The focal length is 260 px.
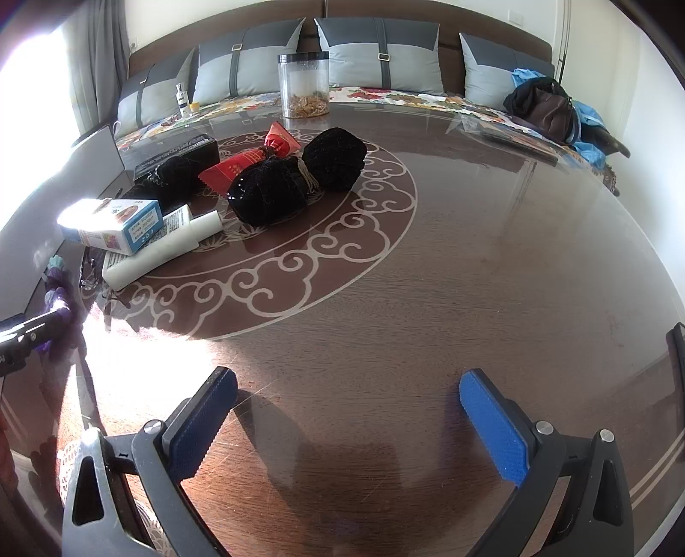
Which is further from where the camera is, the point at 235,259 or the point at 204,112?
the point at 204,112

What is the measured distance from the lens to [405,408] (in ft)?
0.35

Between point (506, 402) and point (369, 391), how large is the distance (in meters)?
0.06

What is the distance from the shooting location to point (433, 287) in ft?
0.48

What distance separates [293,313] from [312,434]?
6.3 centimetres

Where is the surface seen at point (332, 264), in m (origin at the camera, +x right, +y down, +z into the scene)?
(-0.008, -0.017, 0.157)

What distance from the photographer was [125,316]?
0.433ft

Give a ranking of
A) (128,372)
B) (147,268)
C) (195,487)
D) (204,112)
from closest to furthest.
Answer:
(195,487) < (128,372) < (147,268) < (204,112)

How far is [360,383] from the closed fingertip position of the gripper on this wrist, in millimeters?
17

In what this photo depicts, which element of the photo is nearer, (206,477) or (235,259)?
(206,477)

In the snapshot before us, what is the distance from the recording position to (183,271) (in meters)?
0.15

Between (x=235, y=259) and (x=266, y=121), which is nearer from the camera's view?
(x=235, y=259)

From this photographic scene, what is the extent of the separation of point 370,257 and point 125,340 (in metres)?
0.17

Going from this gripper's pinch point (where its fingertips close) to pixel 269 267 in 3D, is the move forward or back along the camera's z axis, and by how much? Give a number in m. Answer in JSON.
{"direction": "forward", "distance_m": 0.026}

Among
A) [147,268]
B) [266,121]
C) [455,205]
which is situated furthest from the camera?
[266,121]

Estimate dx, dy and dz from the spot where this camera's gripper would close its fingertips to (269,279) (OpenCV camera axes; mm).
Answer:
(-46, -45, 21)

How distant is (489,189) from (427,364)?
0.20 meters

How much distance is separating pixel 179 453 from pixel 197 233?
0.487 ft

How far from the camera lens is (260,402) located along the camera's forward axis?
10.7 centimetres

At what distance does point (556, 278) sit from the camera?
0.499ft

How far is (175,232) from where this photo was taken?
154mm

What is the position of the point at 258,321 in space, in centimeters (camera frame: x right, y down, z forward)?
(-4.6, 1.5, 13.3)

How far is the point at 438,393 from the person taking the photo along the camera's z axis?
109 millimetres

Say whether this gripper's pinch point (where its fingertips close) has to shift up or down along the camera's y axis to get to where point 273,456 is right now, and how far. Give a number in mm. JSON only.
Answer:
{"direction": "down", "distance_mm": 32}

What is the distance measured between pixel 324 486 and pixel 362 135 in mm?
352

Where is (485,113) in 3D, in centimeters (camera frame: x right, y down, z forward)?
(56.4, -72.6, 76.8)

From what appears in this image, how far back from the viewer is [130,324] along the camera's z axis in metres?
0.13
